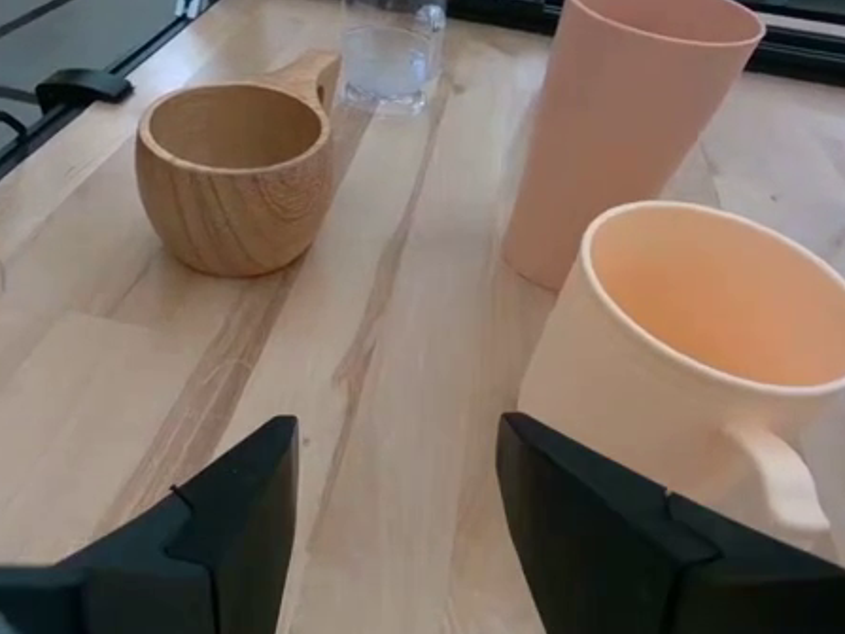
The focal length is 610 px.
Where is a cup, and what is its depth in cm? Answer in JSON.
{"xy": [651, 46], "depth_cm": 22.1}
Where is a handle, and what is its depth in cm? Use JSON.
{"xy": [307, 78], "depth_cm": 32.2}
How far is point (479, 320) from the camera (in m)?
0.295
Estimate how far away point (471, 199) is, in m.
0.368
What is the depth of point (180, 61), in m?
0.471
